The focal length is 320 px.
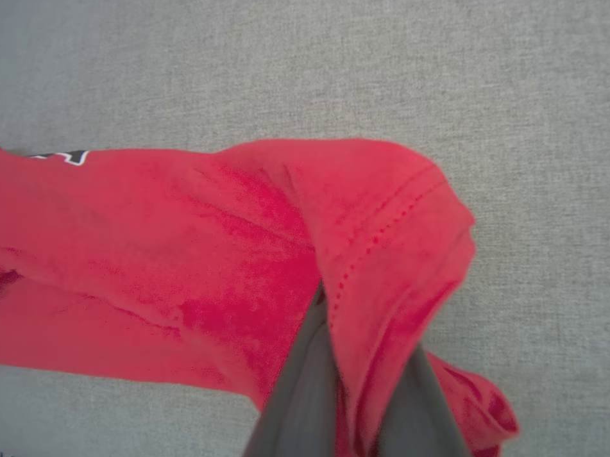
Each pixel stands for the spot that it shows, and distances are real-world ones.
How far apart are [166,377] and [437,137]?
186 mm

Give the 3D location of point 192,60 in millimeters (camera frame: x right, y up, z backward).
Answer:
(-65, 98, -191)

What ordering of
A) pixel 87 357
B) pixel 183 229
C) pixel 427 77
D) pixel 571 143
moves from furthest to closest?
pixel 87 357
pixel 183 229
pixel 427 77
pixel 571 143

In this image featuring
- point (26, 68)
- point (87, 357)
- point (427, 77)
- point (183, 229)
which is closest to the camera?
point (427, 77)

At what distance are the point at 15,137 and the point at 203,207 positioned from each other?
173 millimetres

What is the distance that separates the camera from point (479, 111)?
135 millimetres

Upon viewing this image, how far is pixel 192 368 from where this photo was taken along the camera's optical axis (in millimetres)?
173

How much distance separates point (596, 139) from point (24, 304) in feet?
1.07

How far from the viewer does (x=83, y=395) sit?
208mm

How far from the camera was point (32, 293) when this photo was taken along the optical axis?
0.21 meters

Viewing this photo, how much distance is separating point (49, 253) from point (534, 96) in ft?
0.89

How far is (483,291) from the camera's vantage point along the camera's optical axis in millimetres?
130

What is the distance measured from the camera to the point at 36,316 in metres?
0.21

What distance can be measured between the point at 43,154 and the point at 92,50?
0.08 metres

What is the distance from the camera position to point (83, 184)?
0.19 metres

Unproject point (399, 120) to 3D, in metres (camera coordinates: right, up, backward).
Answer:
(0.045, 0.052, -0.147)

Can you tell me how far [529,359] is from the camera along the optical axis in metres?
0.12

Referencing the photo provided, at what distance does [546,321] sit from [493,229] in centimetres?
4.4

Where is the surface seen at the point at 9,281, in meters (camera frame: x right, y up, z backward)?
(-0.190, -0.034, -0.218)

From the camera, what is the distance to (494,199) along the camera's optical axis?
0.13m

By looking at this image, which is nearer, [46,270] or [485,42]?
[485,42]

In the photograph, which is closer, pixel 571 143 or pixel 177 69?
pixel 571 143
